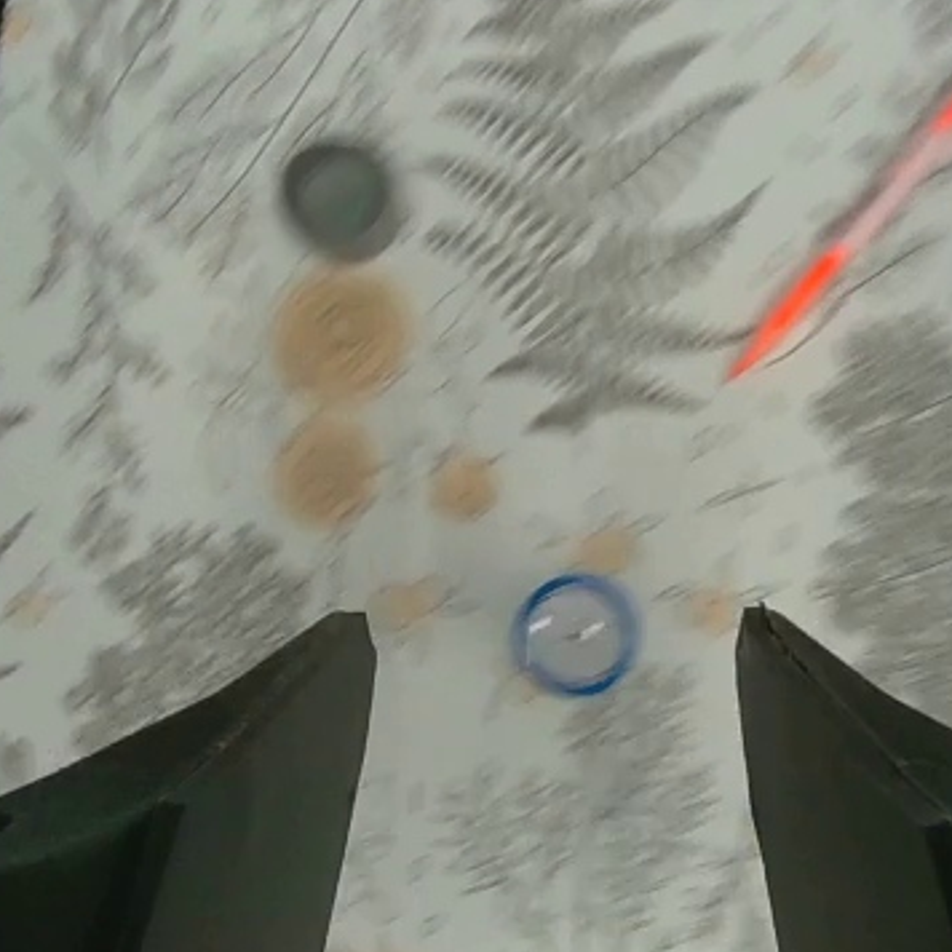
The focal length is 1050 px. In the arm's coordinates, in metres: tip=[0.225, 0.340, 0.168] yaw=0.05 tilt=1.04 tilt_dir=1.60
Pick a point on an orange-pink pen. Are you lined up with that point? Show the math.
Orange-pink pen: at (931, 143)
Where the gripper would land if lowered vertically: (541, 653)
Error right in the image ≈ 0.111 m
Error up in the image ≈ 0.145 m
Image right, in the arm's axes = (cos(yaw), sin(yaw)) = (cos(0.05), sin(0.05)) = (0.999, 0.050)
Image up, in the arm's axes = (-sin(yaw), cos(yaw)) = (-0.050, 0.999)
Move = error right · image right + error up · image up = 0.111 · (0.999, 0.050) + 0.145 · (-0.050, 0.999) = (0.104, 0.150) m
New position = tip + move = (0.225, 0.340) + (0.104, 0.150) = (0.329, 0.490) m
Distance to move = √(0.104² + 0.150²) = 0.183 m
Lined up (within 0.02 m)? 0.183 ≥ 0.02, so no
